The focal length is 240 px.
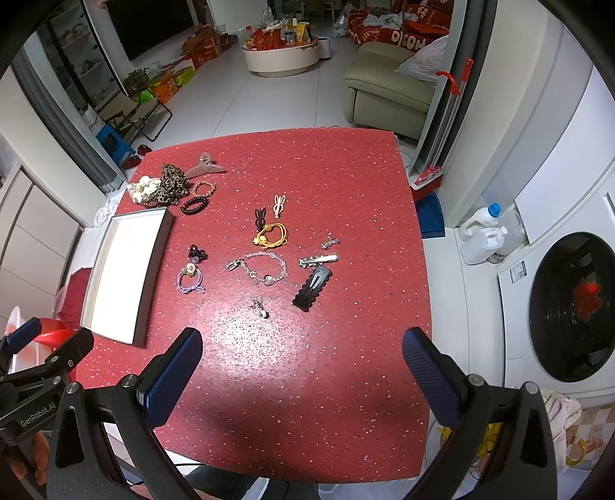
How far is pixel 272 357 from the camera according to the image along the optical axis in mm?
343

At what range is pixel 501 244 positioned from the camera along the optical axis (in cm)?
75.5

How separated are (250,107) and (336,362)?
1.938m

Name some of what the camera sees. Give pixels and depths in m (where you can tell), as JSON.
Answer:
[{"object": "black snap clip", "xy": [312, 289], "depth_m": 0.377}, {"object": "washing machine", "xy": [557, 308]}, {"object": "shallow white-bottomed box", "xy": [162, 246], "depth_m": 0.431}, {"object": "clear bead bracelet", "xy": [265, 265]}, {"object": "purple hair tie", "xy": [189, 278]}, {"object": "small pendant", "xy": [262, 310], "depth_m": 0.368}]

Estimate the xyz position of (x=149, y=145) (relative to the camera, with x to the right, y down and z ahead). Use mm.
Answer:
(-1317, -1012, 1554)

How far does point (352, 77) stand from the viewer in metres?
0.828

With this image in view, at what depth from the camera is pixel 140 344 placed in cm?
34.6

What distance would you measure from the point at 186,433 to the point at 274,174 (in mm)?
543

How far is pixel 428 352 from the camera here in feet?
0.269

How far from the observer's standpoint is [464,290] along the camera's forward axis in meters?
0.900

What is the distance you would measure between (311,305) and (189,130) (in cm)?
188.4

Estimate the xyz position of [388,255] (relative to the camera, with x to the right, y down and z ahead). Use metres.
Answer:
(0.153, -0.012, 0.395)

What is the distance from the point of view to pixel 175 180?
474 millimetres

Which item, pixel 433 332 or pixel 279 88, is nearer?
pixel 433 332

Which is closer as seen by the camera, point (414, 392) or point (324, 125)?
point (414, 392)

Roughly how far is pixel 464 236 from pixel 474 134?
50.1 centimetres

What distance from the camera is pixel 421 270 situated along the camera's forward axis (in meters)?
0.377

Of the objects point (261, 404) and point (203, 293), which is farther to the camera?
point (203, 293)
